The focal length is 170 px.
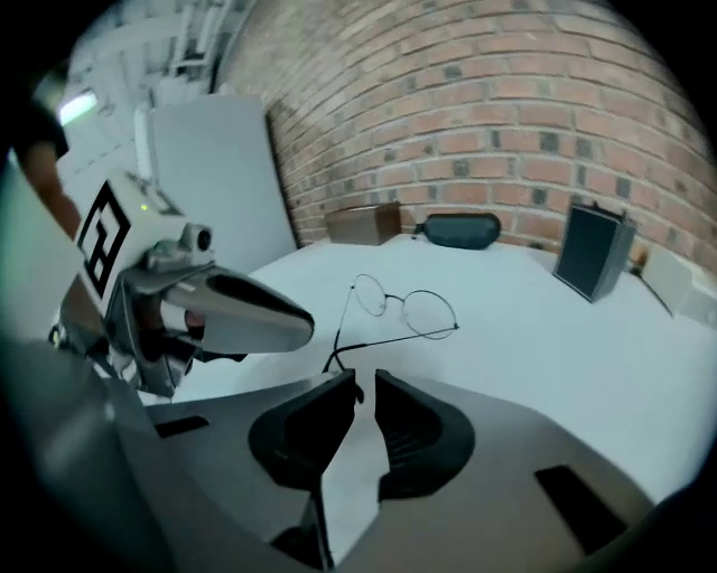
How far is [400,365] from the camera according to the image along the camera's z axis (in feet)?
0.473

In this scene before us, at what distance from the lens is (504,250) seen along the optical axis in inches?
11.32

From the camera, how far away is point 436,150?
0.316m

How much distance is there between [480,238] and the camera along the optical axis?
278mm

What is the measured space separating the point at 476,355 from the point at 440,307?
0.075 meters

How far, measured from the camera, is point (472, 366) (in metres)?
0.124

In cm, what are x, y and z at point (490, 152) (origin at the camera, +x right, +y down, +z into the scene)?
(27.1, -28.5, 24.7)

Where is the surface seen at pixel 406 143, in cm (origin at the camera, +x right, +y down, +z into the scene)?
(11.3, -36.9, 34.9)

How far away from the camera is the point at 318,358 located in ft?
0.555

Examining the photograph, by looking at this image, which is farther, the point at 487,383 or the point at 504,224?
the point at 504,224

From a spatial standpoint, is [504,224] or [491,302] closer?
[491,302]

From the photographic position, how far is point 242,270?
0.665m

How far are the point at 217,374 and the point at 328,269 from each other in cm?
27.6

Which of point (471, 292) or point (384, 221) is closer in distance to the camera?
point (471, 292)

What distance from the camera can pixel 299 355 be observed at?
0.177 metres

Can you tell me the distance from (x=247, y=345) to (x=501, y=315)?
24.2 centimetres

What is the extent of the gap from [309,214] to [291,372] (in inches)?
29.72
